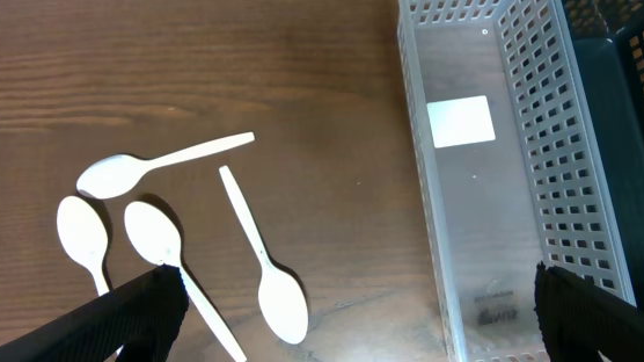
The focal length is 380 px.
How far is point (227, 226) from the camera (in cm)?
34.2
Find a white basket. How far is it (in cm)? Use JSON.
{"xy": [517, 200], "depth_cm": 35.4}
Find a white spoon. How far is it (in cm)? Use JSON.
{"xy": [81, 230], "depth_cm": 33.1}
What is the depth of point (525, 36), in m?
0.337
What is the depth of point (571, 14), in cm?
33.6
